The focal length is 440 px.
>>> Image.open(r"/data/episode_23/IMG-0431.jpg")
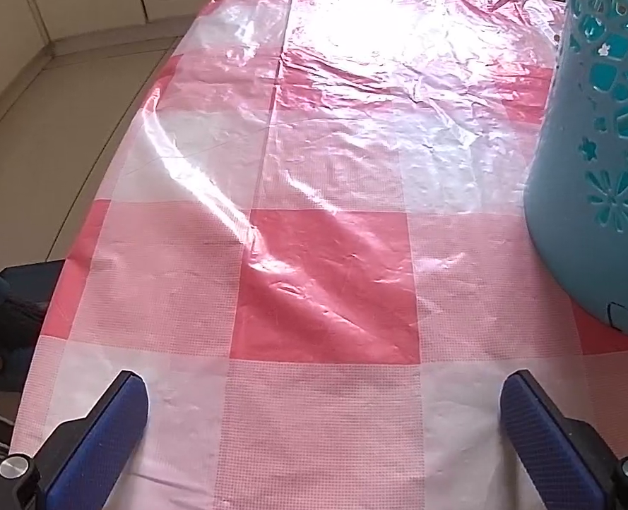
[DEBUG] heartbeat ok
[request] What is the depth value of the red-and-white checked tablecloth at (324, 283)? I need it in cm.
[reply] Roughly 13.5 cm.
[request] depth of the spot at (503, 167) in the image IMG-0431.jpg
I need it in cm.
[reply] I'd estimate 16.2 cm.
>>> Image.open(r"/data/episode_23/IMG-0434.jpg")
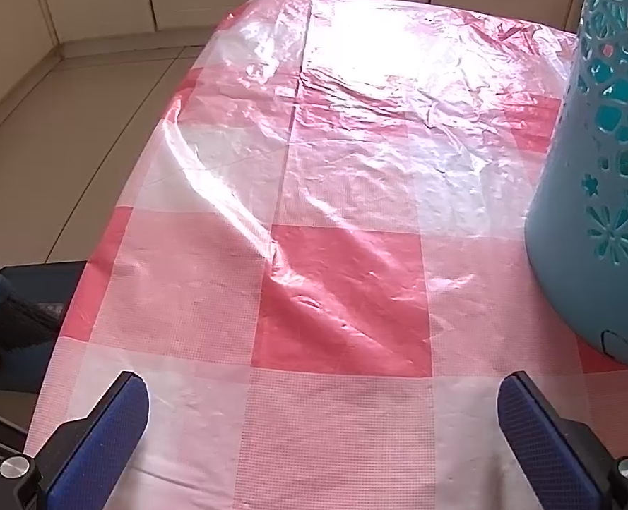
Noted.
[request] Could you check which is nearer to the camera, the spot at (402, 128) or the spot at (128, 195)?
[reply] Closer: the spot at (128, 195)
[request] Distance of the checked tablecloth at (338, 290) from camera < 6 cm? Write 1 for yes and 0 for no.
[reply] 0
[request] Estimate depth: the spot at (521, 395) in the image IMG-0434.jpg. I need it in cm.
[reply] Depth: 9.6 cm.
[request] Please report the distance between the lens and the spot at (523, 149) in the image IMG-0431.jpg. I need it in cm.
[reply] I'd say 16.9 cm.
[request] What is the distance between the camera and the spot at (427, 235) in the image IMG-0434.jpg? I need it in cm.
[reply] That's 15.7 cm.
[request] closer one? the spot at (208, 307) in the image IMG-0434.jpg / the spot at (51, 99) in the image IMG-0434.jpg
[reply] Looks like the spot at (208, 307) in the image IMG-0434.jpg.
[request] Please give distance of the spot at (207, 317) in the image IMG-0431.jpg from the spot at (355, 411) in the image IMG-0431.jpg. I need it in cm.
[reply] Around 5.2 cm.
